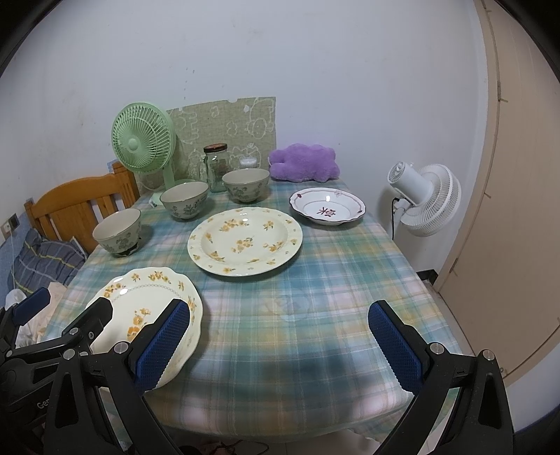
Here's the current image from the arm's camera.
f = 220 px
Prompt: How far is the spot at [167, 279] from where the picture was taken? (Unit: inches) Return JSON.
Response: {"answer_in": 11.7}

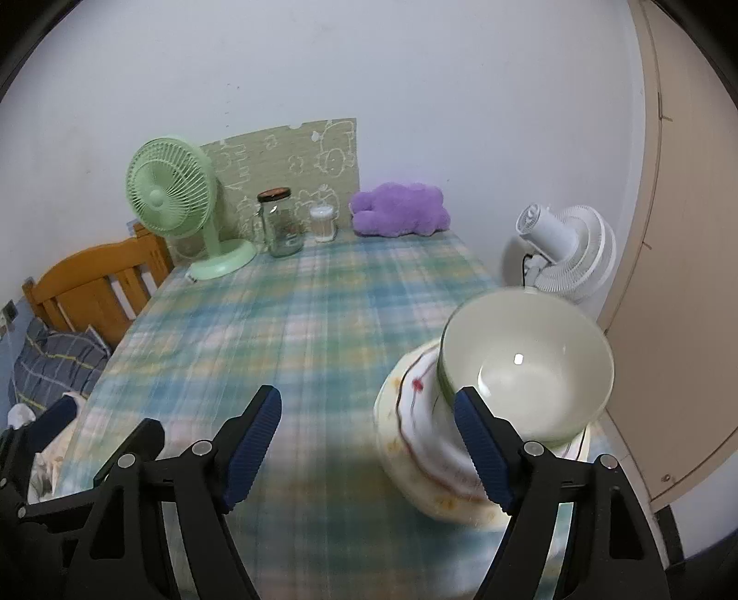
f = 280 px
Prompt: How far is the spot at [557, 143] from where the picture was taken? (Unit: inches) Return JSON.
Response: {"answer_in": 22.5}

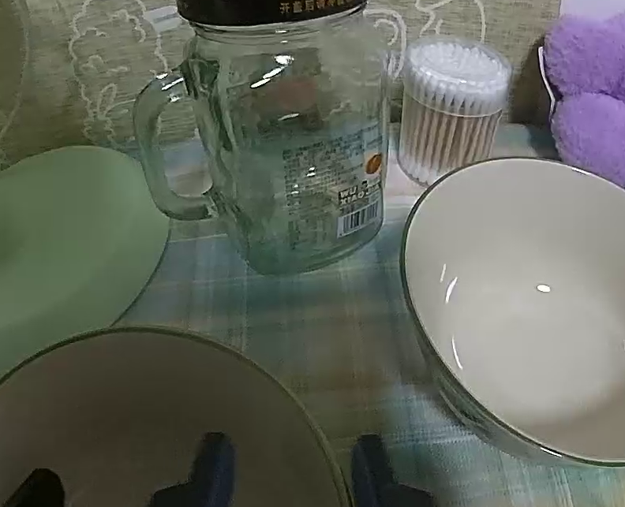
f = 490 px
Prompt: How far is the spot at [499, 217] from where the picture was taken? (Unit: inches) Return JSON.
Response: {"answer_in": 7.1}

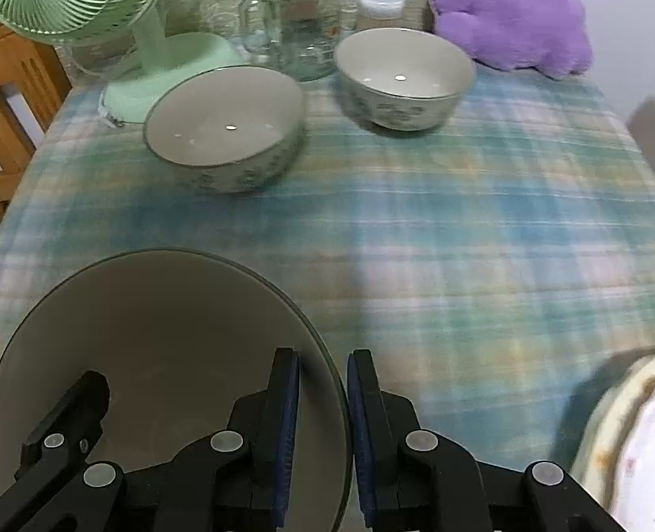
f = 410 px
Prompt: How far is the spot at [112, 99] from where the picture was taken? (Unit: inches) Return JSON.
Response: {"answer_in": 15.4}

